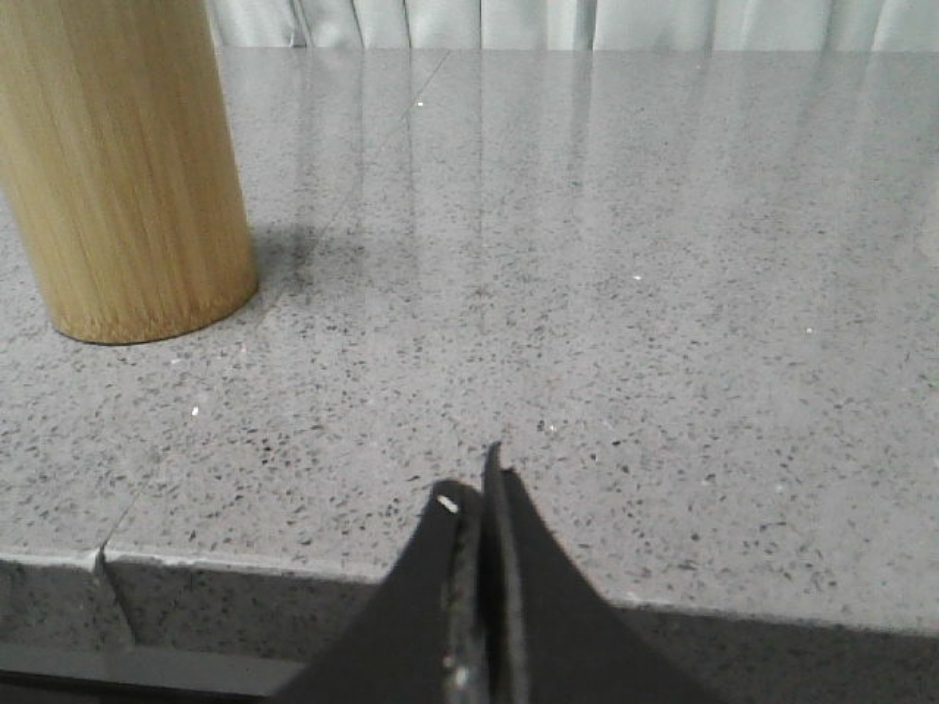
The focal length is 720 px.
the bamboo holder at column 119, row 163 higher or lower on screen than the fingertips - Higher.
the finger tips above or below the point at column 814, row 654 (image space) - Above.
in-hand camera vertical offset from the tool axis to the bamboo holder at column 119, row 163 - 4 cm up.
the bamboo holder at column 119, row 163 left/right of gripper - Left.
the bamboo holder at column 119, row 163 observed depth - 24 cm.
